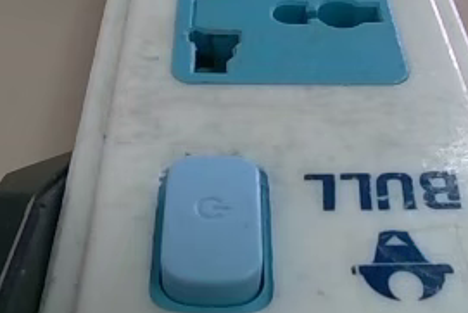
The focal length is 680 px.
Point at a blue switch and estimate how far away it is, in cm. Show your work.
Pixel: (211, 248)
Edge pixels: (156, 235), (268, 235)
Apparent span = 268 - 156 = 112 px
Real span ≈ 1.2 cm
Distance = focal length × real span / apparent span = 680 × 1.2 / 112 = 7.3 cm
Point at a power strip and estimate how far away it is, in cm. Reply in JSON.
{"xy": [308, 306], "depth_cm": 7.0}
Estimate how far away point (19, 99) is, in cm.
14.5
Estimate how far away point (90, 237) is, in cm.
7.5
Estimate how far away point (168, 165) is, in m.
0.083
